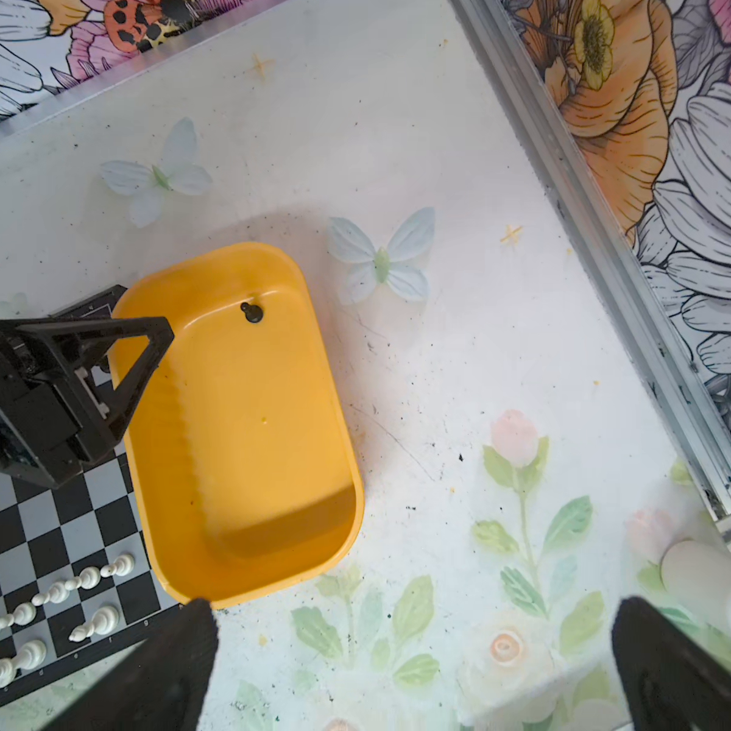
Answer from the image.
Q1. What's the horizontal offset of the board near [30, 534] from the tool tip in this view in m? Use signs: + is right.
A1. -0.330

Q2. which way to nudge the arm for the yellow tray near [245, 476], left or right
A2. left

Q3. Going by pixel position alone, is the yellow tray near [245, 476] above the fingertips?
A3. yes

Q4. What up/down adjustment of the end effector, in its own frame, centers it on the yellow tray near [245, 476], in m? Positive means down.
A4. 0.143

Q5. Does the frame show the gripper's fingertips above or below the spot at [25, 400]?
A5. below

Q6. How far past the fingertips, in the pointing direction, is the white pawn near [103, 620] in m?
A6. 0.158

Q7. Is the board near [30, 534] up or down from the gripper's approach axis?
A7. down

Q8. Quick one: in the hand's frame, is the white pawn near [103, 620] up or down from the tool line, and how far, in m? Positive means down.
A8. 0.220

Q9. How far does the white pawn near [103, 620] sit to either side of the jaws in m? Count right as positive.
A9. -0.249

